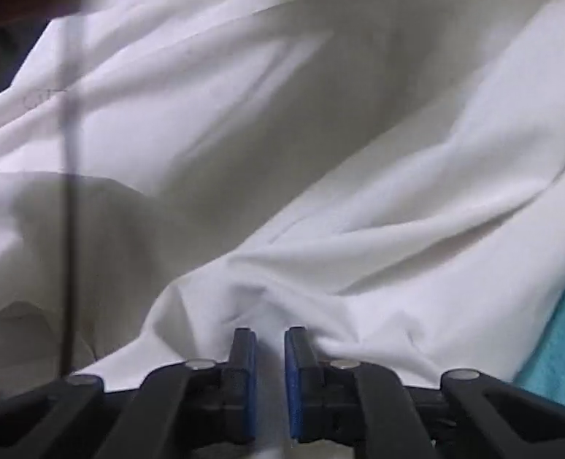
[request] Between the shirt seen at (x=330, y=110) and the surface at (x=504, y=133), which is at greater depth?
[reply] The shirt seen at (x=330, y=110).
[request] Between the surface at (x=321, y=255) and the surface at (x=101, y=305), which is at greater depth?
[reply] The surface at (x=101, y=305).
[request] Between the surface at (x=460, y=204) and the surface at (x=463, y=273), which is at greater depth?
[reply] The surface at (x=460, y=204).
[request] Between the surface at (x=354, y=241) and the surface at (x=193, y=126), which is at greater depth?
[reply] The surface at (x=193, y=126).
[request] Estimate, in the real 3D scene, the distance from the shirt seen at (x=330, y=110) to the surface at (x=463, y=273). Answer in millimetres.
[reply] Somewhere around 112 mm.
[request] How far is the surface at (x=460, y=204) located from the surface at (x=193, y=126)? Answer in millimetres.
[reply] My estimate is 129 mm.
